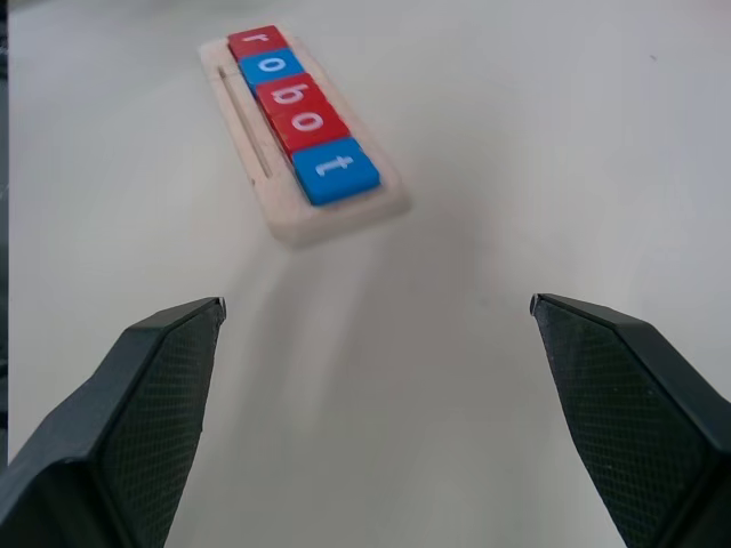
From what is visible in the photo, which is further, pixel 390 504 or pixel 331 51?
pixel 331 51

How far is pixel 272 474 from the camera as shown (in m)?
0.129

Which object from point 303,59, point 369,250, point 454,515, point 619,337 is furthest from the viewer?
point 303,59

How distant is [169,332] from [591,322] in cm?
7.3

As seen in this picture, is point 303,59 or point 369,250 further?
point 303,59

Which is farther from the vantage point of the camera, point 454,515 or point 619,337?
point 454,515

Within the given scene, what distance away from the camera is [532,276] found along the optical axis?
0.571 feet

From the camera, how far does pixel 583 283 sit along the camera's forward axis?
17.1cm

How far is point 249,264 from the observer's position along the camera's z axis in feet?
0.588

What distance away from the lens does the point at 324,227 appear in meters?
0.189

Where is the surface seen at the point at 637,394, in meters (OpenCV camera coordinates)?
(0.042, 0.018, 0.067)

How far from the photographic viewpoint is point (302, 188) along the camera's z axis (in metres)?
0.201

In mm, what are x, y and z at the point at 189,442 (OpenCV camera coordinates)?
(-30, 30, 80)

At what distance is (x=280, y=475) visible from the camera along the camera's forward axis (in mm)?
129

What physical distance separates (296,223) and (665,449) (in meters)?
0.153

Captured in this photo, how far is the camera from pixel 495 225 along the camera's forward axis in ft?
0.621

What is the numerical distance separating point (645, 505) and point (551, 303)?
1.63 inches

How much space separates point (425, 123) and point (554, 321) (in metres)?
0.157

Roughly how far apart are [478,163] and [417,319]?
0.089 m

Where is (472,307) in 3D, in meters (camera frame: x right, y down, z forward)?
(0.041, 0.013, 0.165)

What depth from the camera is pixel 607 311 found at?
0.082m

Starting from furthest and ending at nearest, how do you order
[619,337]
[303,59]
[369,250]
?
[303,59] → [369,250] → [619,337]
